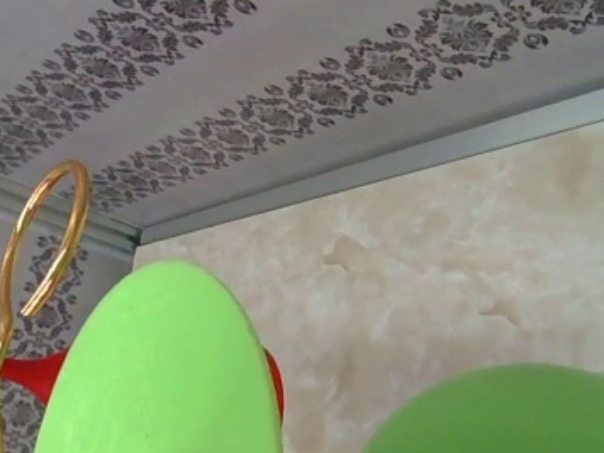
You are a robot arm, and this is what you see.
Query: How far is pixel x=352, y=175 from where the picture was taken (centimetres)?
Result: It's 58.2cm away.
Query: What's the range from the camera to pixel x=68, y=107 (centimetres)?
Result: Close to 58.0cm.
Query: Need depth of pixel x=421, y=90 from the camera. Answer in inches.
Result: Somewhere near 19.1in.
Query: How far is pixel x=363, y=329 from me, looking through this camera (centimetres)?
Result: It's roughly 49.9cm from the lens.
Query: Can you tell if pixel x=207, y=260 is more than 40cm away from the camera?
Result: yep
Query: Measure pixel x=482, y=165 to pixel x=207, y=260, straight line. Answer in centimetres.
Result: It's about 32.1cm.
